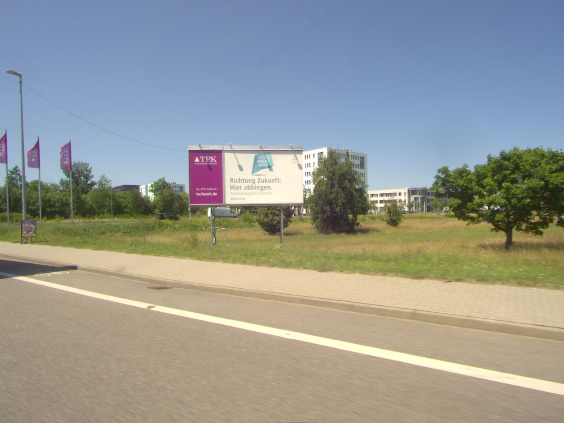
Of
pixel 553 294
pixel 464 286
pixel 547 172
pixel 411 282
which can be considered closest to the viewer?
pixel 553 294

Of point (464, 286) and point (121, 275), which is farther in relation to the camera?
point (121, 275)

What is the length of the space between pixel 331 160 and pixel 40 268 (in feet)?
159

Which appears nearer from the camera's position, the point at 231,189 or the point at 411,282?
the point at 411,282

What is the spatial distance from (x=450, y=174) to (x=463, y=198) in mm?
1867

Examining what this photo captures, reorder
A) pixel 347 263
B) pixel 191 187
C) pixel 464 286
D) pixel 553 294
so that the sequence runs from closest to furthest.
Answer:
pixel 553 294 < pixel 464 286 < pixel 347 263 < pixel 191 187

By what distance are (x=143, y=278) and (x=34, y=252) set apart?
27.3ft

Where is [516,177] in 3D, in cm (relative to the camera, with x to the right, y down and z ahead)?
(1407, -199, 2032)

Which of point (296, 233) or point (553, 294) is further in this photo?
point (296, 233)

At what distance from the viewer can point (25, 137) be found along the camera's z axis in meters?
19.3

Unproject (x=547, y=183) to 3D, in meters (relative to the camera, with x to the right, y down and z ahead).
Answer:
(15.41, -1.56, 19.58)

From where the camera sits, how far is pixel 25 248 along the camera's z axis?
16107 mm

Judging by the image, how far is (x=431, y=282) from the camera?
705cm

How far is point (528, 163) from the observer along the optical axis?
19930 millimetres

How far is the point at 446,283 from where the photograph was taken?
6910mm

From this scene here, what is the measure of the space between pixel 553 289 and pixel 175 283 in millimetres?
7813

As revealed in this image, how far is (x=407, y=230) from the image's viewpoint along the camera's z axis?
62.3 metres

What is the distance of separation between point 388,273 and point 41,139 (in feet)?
183

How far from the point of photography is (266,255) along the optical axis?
1126 cm

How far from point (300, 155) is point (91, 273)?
1719 cm

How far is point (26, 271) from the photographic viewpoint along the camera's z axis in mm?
10325

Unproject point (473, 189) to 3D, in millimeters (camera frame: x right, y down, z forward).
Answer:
(12847, -1434, 22756)

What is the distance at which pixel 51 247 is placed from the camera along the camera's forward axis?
16.3 meters
